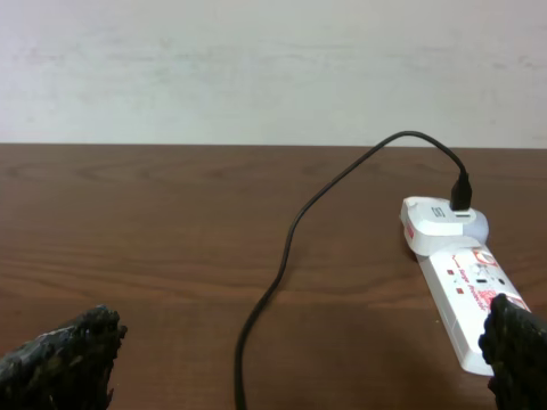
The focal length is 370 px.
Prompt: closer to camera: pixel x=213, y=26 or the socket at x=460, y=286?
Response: The socket at x=460, y=286

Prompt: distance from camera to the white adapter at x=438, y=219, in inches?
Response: 12.2 inches

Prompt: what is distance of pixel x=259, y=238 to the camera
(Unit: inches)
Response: 15.8 inches

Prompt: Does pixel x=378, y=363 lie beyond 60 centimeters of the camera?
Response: No

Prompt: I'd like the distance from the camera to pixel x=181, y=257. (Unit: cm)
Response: 37.9 centimeters

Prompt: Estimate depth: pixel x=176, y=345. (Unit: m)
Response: 0.289 meters

